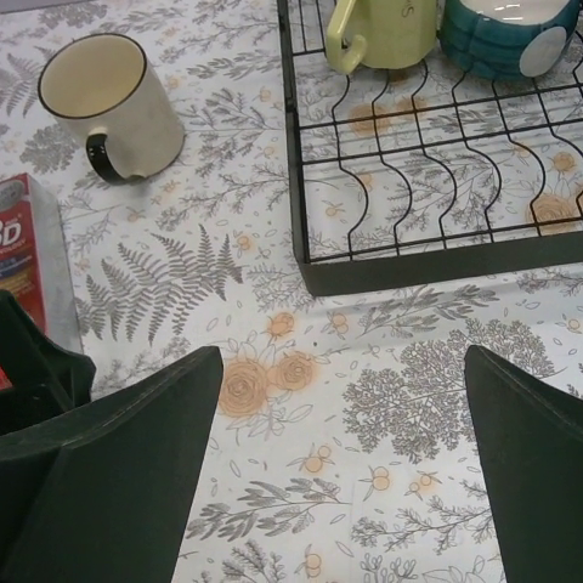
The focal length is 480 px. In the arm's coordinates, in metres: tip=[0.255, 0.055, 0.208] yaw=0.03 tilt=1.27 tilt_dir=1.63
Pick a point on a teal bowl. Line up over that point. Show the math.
Teal bowl: pixel (497, 39)
Spot straight below the gripper: (369, 435)
Error right in the picture ≈ 0.110 m
Error up in the picture ≈ 0.297 m
Picture right, in the arm's axes = (cos(yaw), sin(yaw)) = (cos(0.03), sin(0.03)) = (1.000, 0.030)
Picture up, in the arm's axes = (-sin(yaw), cos(yaw)) = (-0.030, 1.000)
Move = error right * picture right + error up * picture up = 0.110 * (1.000, 0.030) + 0.297 * (-0.030, 1.000) = (0.101, 0.300) m
Goal = tip + move = (0.255, 0.055) + (0.101, 0.300) = (0.356, 0.355) m
Distance to move = sqrt(0.101^2 + 0.300^2) = 0.317 m
Already lined up (within 0.02 m)? 0.317 >= 0.02, so no
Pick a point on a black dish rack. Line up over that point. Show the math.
Black dish rack: pixel (457, 118)
Spot straight below the gripper: (369, 435)
Error right in the picture ≈ 0.082 m
Error up in the picture ≈ 0.267 m
Picture right, in the arm's axes = (cos(yaw), sin(yaw)) = (cos(0.03), sin(0.03)) = (1.000, 0.030)
Picture up, in the arm's axes = (-sin(yaw), cos(yaw)) = (-0.030, 1.000)
Move = error right * picture right + error up * picture up = 0.082 * (1.000, 0.030) + 0.267 * (-0.030, 1.000) = (0.074, 0.269) m
Goal = tip + move = (0.255, 0.055) + (0.074, 0.269) = (0.329, 0.324) m
Distance to move = sqrt(0.074^2 + 0.269^2) = 0.279 m
Already lined up (within 0.02 m)? 0.279 >= 0.02, so no
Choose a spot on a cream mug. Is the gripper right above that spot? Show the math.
Cream mug: pixel (100, 88)
Spot straight below the gripper: (369, 435)
Error right in the picture ≈ -0.222 m
Error up in the picture ≈ 0.278 m
Picture right, in the arm's axes = (cos(yaw), sin(yaw)) = (cos(0.03), sin(0.03)) = (1.000, 0.030)
Picture up, in the arm's axes = (-sin(yaw), cos(yaw)) = (-0.030, 1.000)
Move = error right * picture right + error up * picture up = -0.222 * (1.000, 0.030) + 0.278 * (-0.030, 1.000) = (-0.230, 0.271) m
Goal = tip + move = (0.255, 0.055) + (-0.230, 0.271) = (0.025, 0.326) m
Distance to move = sqrt((-0.230)^2 + 0.271^2) = 0.355 m
Lined up (within 0.02 m)? 0.355 >= 0.02, so no
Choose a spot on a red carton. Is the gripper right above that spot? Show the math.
Red carton: pixel (17, 252)
Spot straight below the gripper: (369, 435)
Error right in the picture ≈ -0.274 m
Error up in the picture ≈ 0.136 m
Picture right, in the arm's axes = (cos(yaw), sin(yaw)) = (cos(0.03), sin(0.03)) = (1.000, 0.030)
Picture up, in the arm's axes = (-sin(yaw), cos(yaw)) = (-0.030, 1.000)
Move = error right * picture right + error up * picture up = -0.274 * (1.000, 0.030) + 0.136 * (-0.030, 1.000) = (-0.278, 0.128) m
Goal = tip + move = (0.255, 0.055) + (-0.278, 0.128) = (-0.023, 0.183) m
Distance to move = sqrt((-0.278)^2 + 0.128^2) = 0.306 m
Lined up (within 0.02 m)? 0.306 >= 0.02, so no
